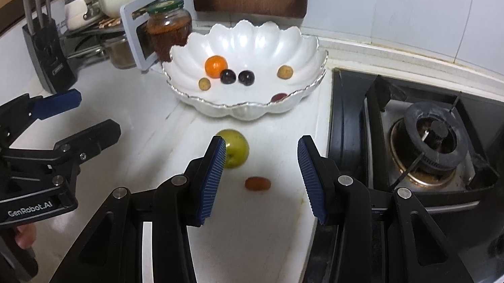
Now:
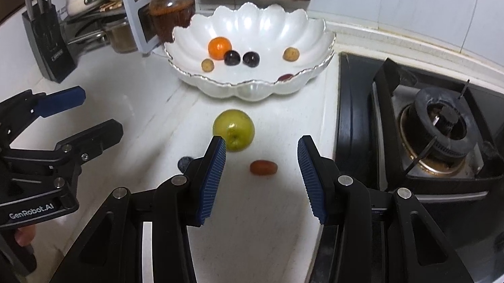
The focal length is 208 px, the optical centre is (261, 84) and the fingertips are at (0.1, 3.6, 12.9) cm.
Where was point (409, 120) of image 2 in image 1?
[399, 135]
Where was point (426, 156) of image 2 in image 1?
[414, 170]
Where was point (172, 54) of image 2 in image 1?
[170, 74]
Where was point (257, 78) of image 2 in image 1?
[251, 99]
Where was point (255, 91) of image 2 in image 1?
[249, 112]
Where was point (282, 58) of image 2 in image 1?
[276, 76]
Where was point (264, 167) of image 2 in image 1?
[258, 183]
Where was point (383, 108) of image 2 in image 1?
[373, 124]
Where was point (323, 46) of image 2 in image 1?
[316, 63]
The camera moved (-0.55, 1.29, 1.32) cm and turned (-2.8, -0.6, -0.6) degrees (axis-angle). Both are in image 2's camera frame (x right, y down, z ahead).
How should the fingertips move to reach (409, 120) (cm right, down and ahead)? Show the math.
In image 1: (399, 135)
Lens distortion: too large to triangulate
Estimated depth ≈ 22.1 cm
Right of the camera ≈ 19.6 cm
Down from the camera ≈ 4.7 cm
Offset = (right, down, depth) - fingertips = (19.6, 4.7, 22.1) - (0.1, 3.6, 12.9) = (19.5, 1.1, 9.2) cm
Between the fingers? no
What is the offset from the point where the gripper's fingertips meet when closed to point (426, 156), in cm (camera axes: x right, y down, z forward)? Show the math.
In image 1: (414, 170)
Lens distortion: too large to triangulate
Estimated depth ≈ 18.2 cm
Right of the camera ≈ 20.0 cm
Down from the camera ≈ 8.7 cm
Offset = (right, down, depth) - fingertips = (20.0, 8.7, 18.2) - (0.1, 3.6, 12.9) = (19.9, 5.1, 5.3) cm
Between the fingers? no
